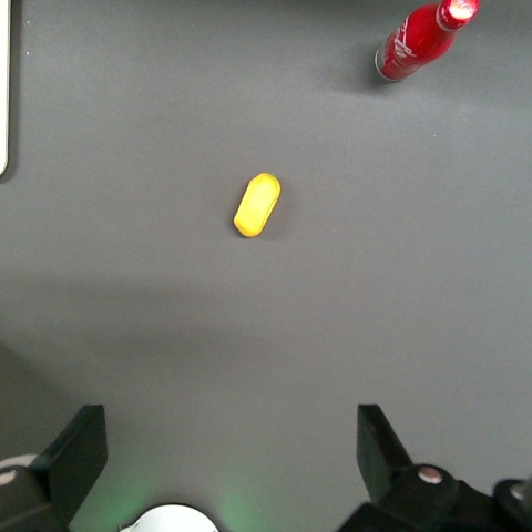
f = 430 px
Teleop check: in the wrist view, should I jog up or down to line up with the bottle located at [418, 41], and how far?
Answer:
up 9.3 inches
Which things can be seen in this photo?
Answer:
A red bottle, a small yellow object, black gripper fingers, and parts of white objects at the left and bottom edges are in view on a grey surface.
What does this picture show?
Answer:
It shows a robot gripper's view of a grey surface with a few objects spread across it.
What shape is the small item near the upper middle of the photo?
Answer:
It is an elongated block with rounded ends.
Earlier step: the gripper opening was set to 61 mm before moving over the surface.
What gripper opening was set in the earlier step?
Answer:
The gripper opening was set to 61 mm.
